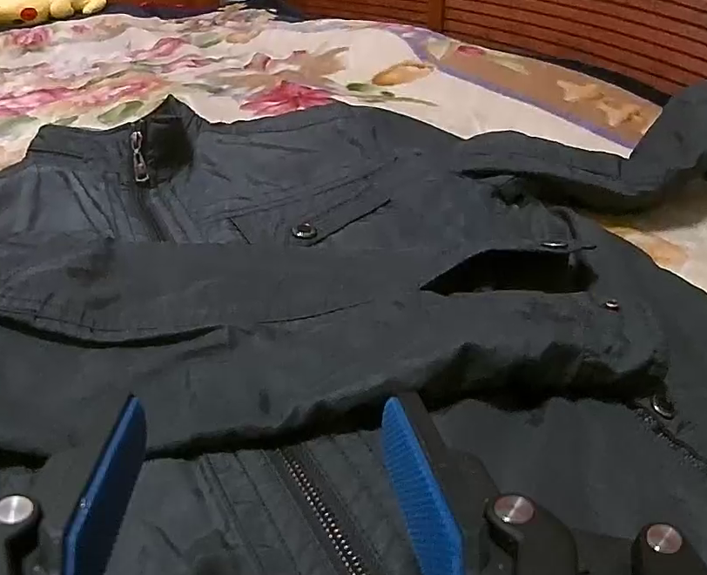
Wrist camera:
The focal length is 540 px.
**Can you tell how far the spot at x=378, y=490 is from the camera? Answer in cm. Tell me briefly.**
Measured from the camera, the spot at x=378, y=490 is 17.1 cm away.

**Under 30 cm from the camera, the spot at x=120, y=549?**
Yes.

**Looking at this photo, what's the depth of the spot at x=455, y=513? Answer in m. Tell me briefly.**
The distance between the lens and the spot at x=455, y=513 is 0.081 m.

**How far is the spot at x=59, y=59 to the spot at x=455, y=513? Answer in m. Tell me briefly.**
Going straight from the spot at x=59, y=59 to the spot at x=455, y=513 covers 1.288 m.

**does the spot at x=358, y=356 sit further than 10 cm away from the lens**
Yes.

